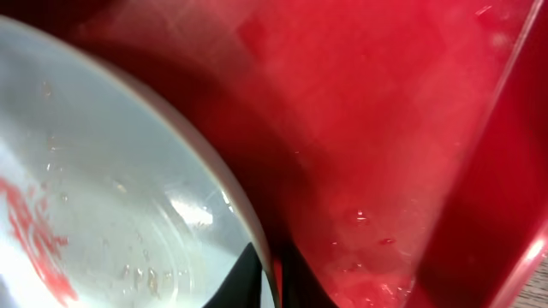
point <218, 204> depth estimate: 3.7in
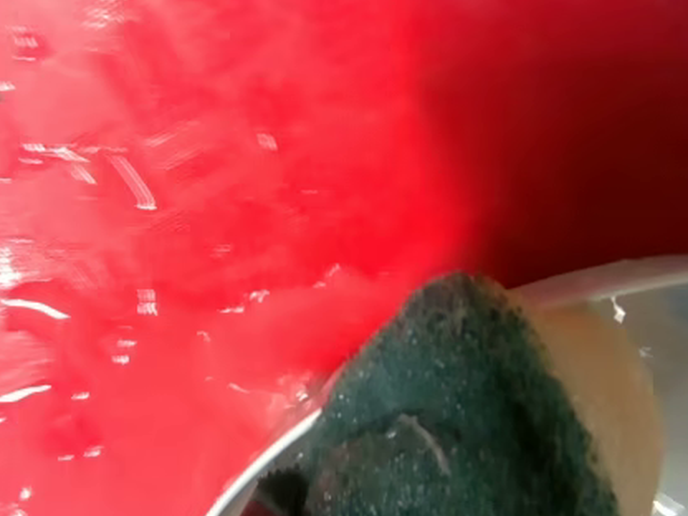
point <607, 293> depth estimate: 3.7in
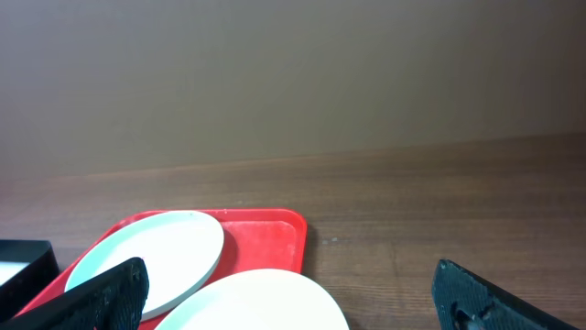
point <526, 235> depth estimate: 13.5in
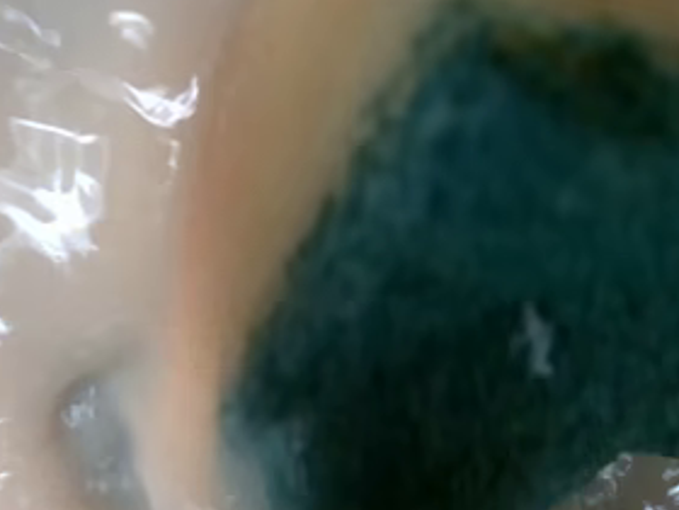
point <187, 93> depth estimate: 2.9in
